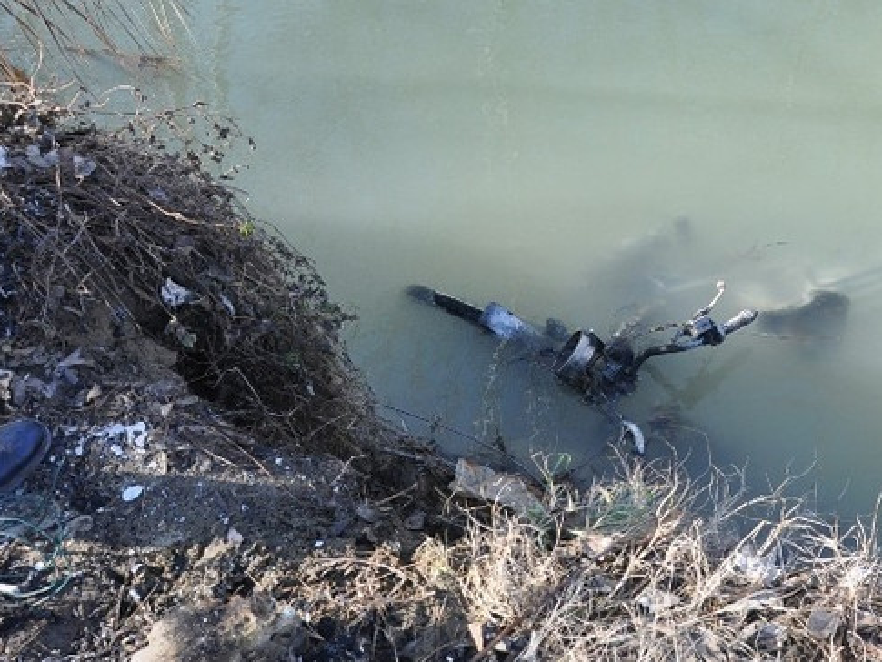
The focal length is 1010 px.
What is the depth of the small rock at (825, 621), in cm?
276.8
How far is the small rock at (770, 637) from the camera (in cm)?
274.6
